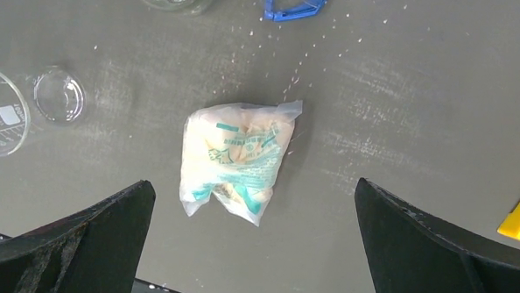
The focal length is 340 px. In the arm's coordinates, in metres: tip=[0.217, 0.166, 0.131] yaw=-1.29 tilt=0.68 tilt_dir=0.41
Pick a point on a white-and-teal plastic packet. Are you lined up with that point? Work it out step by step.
White-and-teal plastic packet: pixel (236, 143)
Spot straight below the gripper: (269, 144)
Error right in the image ≈ -0.023 m
Error up in the image ≈ -0.002 m
Image right, in the arm's axes = (cos(yaw), sin(yaw)) = (cos(-1.29), sin(-1.29)) = (0.277, -0.961)
Image up, in the arm's axes = (-sin(yaw), cos(yaw)) = (0.961, 0.277)
Move = error right × image right + error up × image up = -0.023 × (0.277, -0.961) + (-0.002) × (0.961, 0.277) = (-0.008, 0.022) m
Goal = tip + move = (0.217, 0.166) + (-0.008, 0.022) = (0.209, 0.188) m
Length of the move = √((-0.008)² + 0.022²) = 0.023 m
Lined up (within 0.02 m)? 0.023 ≥ 0.02, so no
